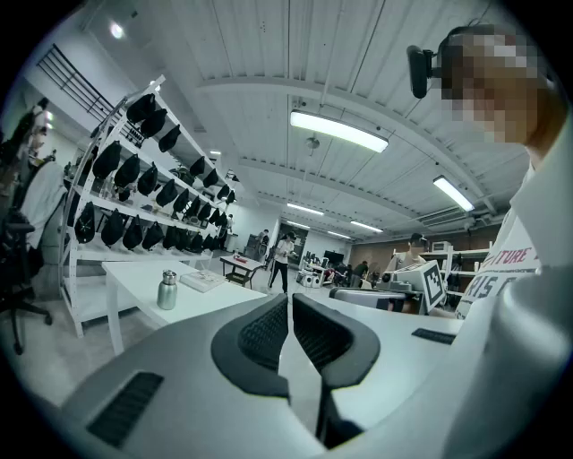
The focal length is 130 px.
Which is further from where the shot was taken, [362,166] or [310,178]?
[310,178]

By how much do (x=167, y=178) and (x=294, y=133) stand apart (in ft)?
6.175

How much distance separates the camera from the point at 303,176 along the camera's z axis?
2908 millimetres

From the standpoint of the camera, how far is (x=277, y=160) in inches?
110.55

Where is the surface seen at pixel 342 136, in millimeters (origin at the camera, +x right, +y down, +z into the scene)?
(645, -1080, 1358)

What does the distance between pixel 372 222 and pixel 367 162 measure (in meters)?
2.880

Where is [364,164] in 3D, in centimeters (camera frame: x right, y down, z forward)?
(136.6, -113.0, 208.5)

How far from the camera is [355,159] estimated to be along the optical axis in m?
2.047

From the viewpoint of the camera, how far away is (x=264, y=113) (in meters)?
1.652

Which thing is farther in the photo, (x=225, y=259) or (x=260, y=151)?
(x=260, y=151)

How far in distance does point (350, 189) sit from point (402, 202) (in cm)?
140.6

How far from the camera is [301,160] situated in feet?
8.517

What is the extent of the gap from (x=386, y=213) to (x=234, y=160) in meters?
4.406

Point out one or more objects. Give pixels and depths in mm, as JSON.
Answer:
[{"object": "bottle", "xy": [166, 291], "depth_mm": 359}]

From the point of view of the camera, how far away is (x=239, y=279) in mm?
2226

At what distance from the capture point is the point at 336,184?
9.427 feet

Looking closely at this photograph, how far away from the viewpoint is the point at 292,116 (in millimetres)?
1269

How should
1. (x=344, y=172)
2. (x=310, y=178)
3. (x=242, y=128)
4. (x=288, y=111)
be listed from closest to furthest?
(x=288, y=111)
(x=242, y=128)
(x=344, y=172)
(x=310, y=178)
